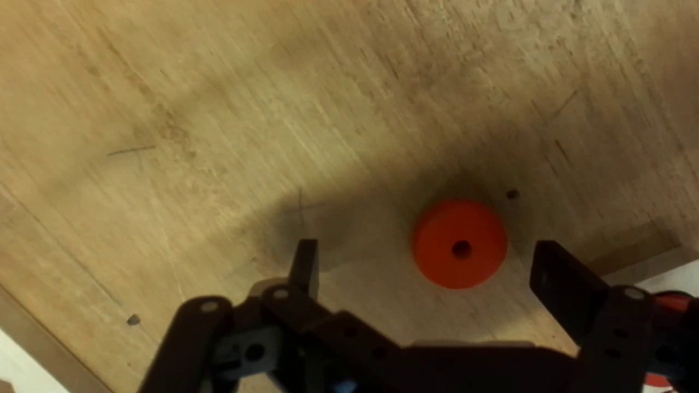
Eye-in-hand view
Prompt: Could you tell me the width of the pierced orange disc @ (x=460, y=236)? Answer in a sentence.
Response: For the pierced orange disc @ (x=460, y=236), the width is 3.6 centimetres.

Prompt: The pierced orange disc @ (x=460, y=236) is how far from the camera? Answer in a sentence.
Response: Seen from the camera, the pierced orange disc @ (x=460, y=236) lies at a depth of 15.3 centimetres.

